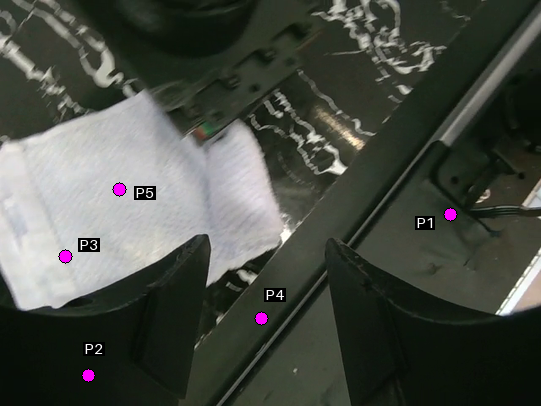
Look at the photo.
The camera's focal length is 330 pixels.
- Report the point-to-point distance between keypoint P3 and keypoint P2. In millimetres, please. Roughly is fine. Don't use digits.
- Two hundred millimetres.
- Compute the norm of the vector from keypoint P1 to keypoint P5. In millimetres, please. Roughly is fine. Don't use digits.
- Two hundred forty-eight millimetres.
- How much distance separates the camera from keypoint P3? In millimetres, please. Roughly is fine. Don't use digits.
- Two hundred twenty-six millimetres.
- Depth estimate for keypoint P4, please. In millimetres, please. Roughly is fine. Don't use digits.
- Two hundred forty millimetres.
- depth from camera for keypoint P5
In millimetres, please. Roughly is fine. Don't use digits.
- Two hundred thirty-two millimetres.
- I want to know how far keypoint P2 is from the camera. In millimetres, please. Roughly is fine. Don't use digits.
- Fifty-nine millimetres.
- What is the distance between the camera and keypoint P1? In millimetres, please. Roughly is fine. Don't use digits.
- Two hundred fifty-five millimetres.
